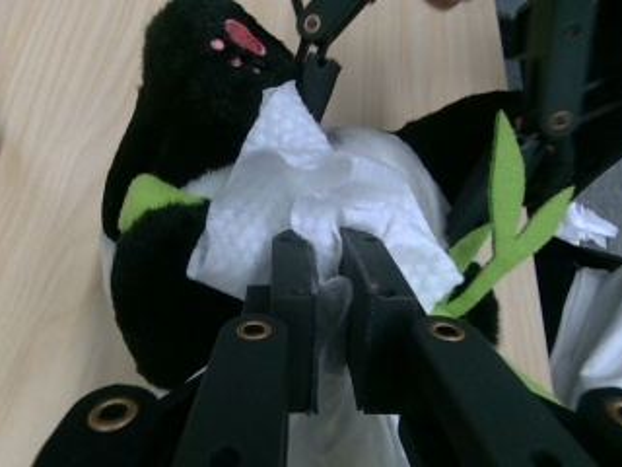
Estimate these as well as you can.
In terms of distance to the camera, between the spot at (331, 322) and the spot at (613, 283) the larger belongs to the spot at (613, 283).
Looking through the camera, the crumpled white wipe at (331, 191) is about 98 mm away.
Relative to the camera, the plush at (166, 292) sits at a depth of 113 mm.
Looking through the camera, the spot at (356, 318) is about 84 mm away.
